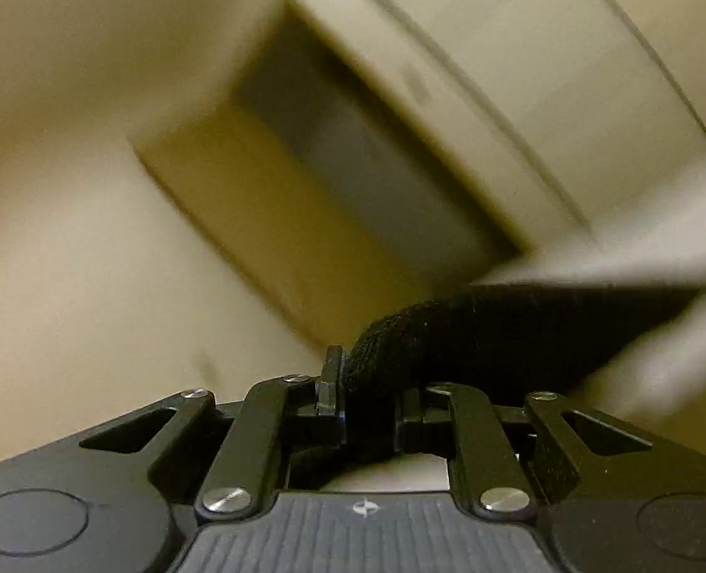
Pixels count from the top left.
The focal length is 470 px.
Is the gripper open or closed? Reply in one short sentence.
The gripper is mostly closed, with its tips pinching something.
Does the spot at pixel column 364, row 5 or the spot at pixel column 151, row 195 sit farther from the camera?
spot at pixel column 151, row 195
The spot @ column 359, row 158 and the spot at pixel column 174, row 255: which one is nearer to the camera?
spot at pixel column 174, row 255
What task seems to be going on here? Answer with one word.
Grasping
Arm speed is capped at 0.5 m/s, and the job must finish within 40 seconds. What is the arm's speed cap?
0.5 m/s
What's the camera depth reading for the spot at pixel column 582, row 150, in feet?
6.5
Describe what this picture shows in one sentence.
A dark gripper holds a piece of black fabric in front of a blurry, tilted view of a room with pale walls, a recessed opening and light panels.
camera to the spot at pixel column 294, row 260 distance pls
Answer in feet.
8.4
